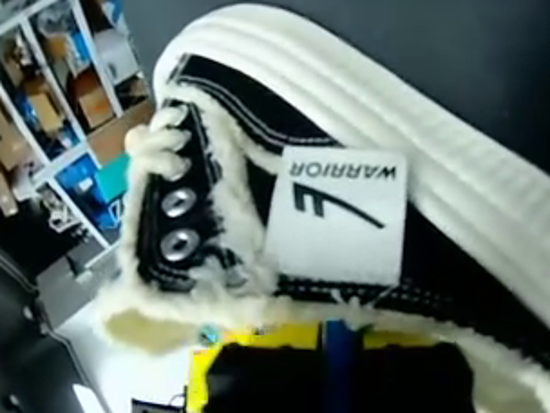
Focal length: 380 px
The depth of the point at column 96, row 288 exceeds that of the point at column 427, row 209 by 363 centimetres.
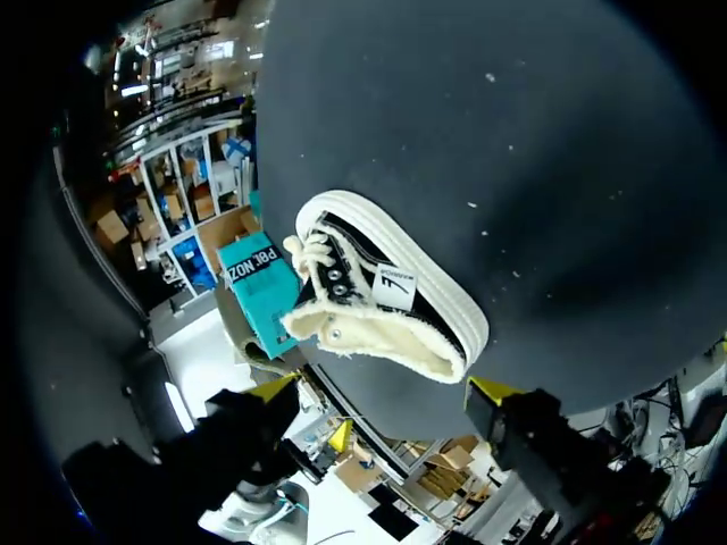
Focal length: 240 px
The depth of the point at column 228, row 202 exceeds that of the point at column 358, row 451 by 97 centimetres.
